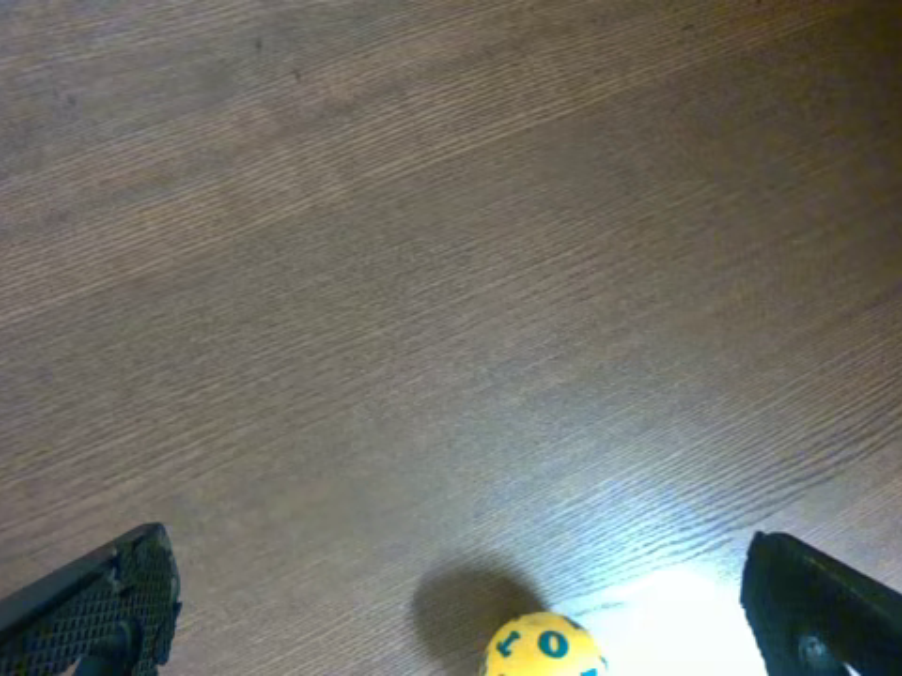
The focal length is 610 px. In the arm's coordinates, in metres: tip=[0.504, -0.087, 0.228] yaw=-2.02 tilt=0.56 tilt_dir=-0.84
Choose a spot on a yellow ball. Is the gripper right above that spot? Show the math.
Yellow ball: pixel (542, 646)
Where the gripper would land: (367, 437)
Offset right in the picture ≈ 0.079 m
Offset up in the picture ≈ -0.094 m
Picture right, in the arm's axes = (cos(yaw), sin(yaw)) = (cos(-2.02), sin(-2.02)) = (-0.434, -0.901)
Picture up, in the arm's axes = (-sin(yaw), cos(yaw)) = (0.901, -0.434)
Move = offset right × picture right + offset up × picture up = 0.079 × (-0.434, -0.901) + (-0.094) × (0.901, -0.434) = (-0.119, -0.030) m
Target = tip + move = (0.504, -0.087) + (-0.119, -0.030) = (0.385, -0.117) m
Distance to move = √((-0.119)² + (-0.030)²) = 0.123 m
Lined up (within 0.02 m)? 0.123 ≥ 0.02, so no
